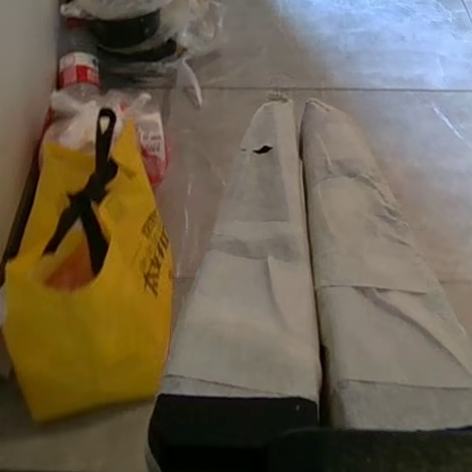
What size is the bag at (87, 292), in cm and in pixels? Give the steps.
Real span ≈ 27.8 cm
Edges: (83, 409), (93, 157)
Span in pixels = √((93 − 83)² + (409 − 157)²) = 252 px
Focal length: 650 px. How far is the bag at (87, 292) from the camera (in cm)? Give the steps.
Distance from the camera = focal length × real span / span in pixels = 650 × 27.8 / 252 = 71.7 cm
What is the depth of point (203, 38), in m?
1.202
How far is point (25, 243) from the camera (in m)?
0.672
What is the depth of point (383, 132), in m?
1.108
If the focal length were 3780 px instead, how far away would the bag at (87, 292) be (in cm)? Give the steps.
Distance from the camera = focal length × real span / span in pixels = 3780 × 27.8 / 252 = 417.0 cm
